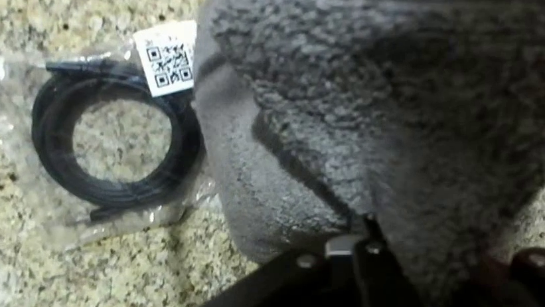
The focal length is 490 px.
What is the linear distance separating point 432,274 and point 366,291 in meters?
0.019

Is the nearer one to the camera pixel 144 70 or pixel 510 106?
pixel 510 106

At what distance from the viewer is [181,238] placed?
466 millimetres

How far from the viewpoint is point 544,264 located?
114 millimetres

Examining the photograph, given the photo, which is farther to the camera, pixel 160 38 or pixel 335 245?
pixel 160 38

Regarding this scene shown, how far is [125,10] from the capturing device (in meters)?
0.405

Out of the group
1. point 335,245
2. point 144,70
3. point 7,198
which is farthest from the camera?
point 7,198

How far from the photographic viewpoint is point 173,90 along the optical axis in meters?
0.398

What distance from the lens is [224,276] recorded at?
1.581 ft

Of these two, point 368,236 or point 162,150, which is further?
point 162,150

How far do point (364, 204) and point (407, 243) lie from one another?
17mm

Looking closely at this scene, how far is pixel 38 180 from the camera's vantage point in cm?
43.3

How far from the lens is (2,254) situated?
0.450 m

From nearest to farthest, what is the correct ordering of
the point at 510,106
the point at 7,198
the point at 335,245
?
the point at 510,106, the point at 335,245, the point at 7,198

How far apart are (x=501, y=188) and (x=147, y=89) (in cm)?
33.8

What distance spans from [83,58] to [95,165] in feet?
0.307

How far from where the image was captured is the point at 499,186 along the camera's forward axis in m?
0.102

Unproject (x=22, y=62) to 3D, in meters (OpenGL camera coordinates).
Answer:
(-0.198, 0.072, -0.408)

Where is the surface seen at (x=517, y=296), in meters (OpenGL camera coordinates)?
(0.051, -0.029, -0.096)

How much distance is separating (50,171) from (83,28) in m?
0.118

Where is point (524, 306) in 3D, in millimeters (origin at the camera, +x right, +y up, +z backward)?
(50, -30, -92)

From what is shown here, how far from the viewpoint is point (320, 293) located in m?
0.118

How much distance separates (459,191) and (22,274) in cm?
45.6
